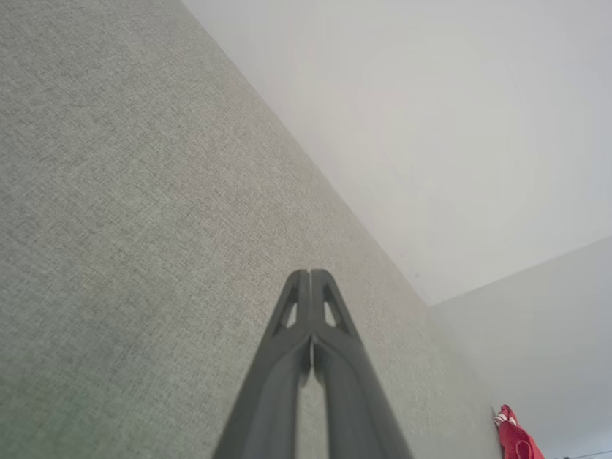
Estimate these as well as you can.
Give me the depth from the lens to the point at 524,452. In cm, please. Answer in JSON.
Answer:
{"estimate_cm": 47.0}
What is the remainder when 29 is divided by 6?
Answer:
The remainder is 5.
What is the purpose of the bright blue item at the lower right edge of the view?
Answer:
The item at the lower right edge is red rather than blue, and its purpose is not clear from the photo.
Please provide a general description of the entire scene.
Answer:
The view looks past the dark jaws of a gripper towards a broad, grey, finely textured surface. A plain, pale area lies beyond it towards the upper right. A brightly coloured item is partly visible near the lower right corner.
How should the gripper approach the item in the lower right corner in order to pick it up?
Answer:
Move right, then pinch it gently.
